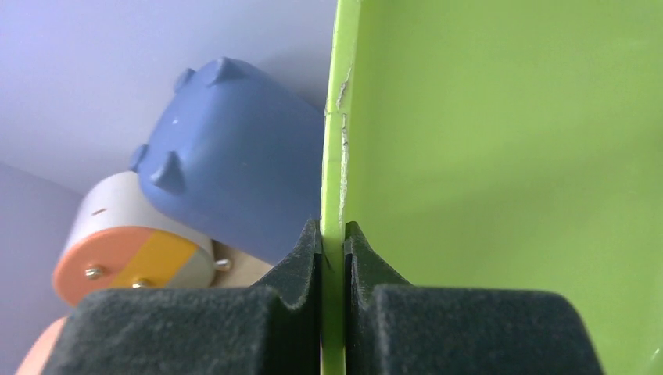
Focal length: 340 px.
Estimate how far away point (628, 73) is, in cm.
16.8
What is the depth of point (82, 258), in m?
0.52
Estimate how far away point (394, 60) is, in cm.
14.9
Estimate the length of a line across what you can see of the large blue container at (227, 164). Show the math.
Actual span ≈ 18.1 cm
Edges: (199, 230), (283, 87)
Apparent span = √((283 − 199)² + (230 − 87)²) = 166 px
